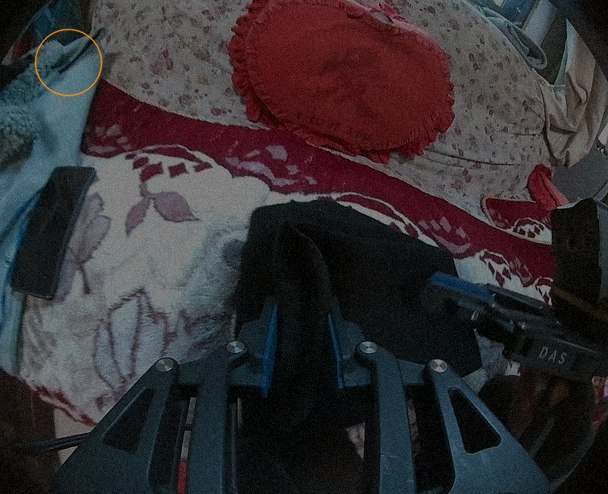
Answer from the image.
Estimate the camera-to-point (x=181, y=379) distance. Close to 64 mm.
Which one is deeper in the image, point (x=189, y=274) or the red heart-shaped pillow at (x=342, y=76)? The red heart-shaped pillow at (x=342, y=76) sits farther back.
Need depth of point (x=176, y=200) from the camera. 200 mm, roughly.
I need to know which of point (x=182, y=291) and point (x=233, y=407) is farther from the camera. Farther: point (x=182, y=291)
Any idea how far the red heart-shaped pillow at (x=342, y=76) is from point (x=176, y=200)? It's about 300 mm.
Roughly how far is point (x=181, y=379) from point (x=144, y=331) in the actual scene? Looks like 107 mm.
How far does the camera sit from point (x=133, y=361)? It's roughly 127 mm from the lens.
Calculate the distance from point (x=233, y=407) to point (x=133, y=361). 131 mm
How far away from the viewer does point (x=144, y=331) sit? Roughly 138 mm from the viewpoint.
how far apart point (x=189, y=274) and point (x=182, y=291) About 15 mm apart.
